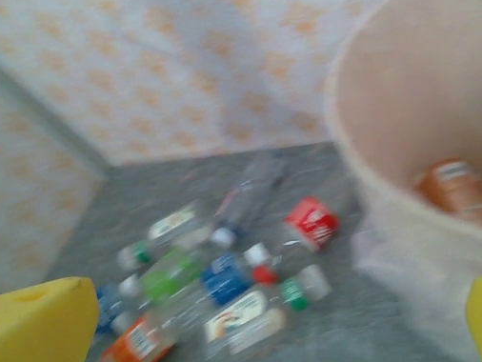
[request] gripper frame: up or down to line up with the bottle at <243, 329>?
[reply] down
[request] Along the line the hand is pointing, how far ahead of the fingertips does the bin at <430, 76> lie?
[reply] 26.2 cm
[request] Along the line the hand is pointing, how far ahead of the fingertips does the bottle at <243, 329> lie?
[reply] 22.7 cm
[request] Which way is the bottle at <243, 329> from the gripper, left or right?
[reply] left
